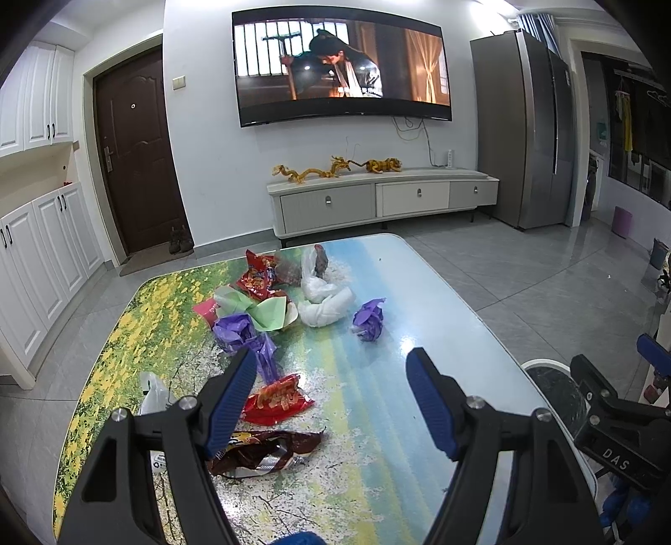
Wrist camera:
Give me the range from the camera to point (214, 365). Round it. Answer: about 27 cm
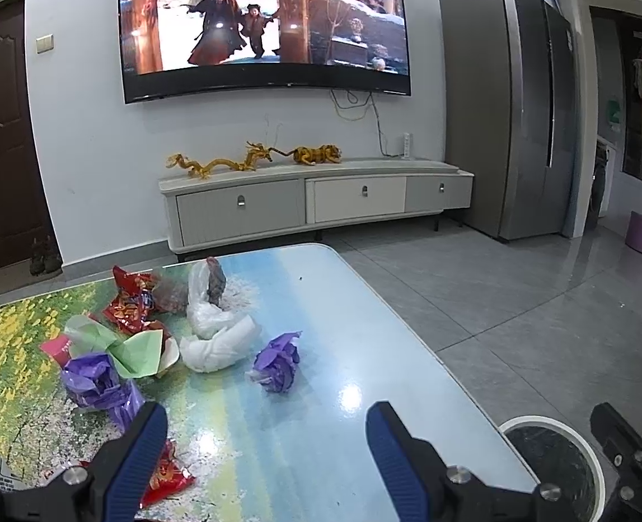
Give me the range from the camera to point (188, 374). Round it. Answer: about 27 cm
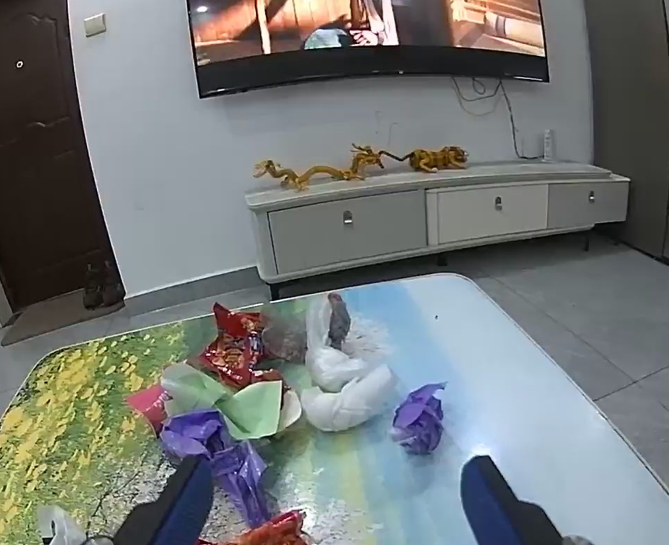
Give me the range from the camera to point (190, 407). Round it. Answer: about 29 cm
